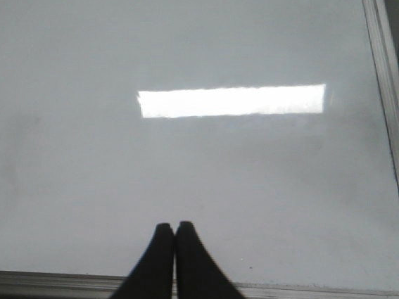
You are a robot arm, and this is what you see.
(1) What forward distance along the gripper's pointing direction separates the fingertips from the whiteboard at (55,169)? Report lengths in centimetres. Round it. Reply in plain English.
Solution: Close to 19 centimeters.
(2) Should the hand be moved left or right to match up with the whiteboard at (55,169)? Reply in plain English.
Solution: Left, as far as I can tell.
